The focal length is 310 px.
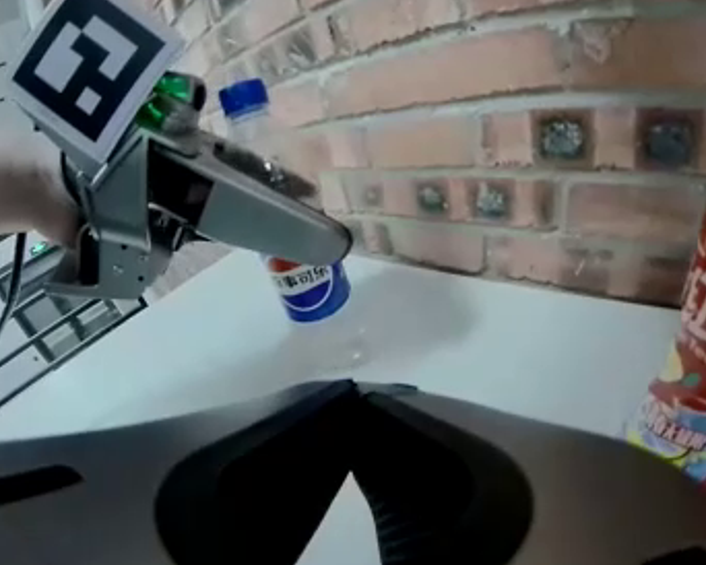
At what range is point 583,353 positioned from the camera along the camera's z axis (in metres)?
0.226

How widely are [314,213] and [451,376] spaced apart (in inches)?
7.15

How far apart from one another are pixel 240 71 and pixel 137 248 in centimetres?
36.1

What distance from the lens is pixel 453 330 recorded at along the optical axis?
29.3 centimetres

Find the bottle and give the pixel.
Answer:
(294, 279)

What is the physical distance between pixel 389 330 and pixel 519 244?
155mm

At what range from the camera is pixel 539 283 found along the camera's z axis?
0.949 ft

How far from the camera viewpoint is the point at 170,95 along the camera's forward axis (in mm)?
151

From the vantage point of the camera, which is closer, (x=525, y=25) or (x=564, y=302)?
(x=525, y=25)

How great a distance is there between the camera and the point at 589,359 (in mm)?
220

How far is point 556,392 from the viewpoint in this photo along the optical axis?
0.214 m

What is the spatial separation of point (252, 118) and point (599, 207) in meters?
0.273

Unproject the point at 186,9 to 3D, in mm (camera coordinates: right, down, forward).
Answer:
(-281, -439, 355)

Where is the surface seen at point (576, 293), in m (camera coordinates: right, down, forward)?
(0.218, 0.018, 0.269)

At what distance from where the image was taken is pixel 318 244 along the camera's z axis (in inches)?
6.83

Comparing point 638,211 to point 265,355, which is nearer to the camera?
point 638,211

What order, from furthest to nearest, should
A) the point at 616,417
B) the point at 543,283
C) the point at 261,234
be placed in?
the point at 543,283 > the point at 616,417 > the point at 261,234

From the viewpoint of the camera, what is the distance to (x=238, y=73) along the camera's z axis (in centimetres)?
37.4
